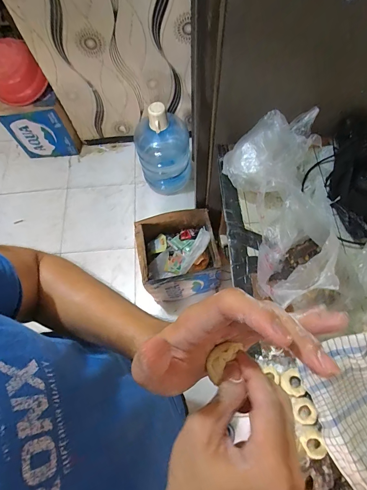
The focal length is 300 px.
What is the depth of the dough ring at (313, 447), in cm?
55.6
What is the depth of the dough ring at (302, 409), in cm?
58.0
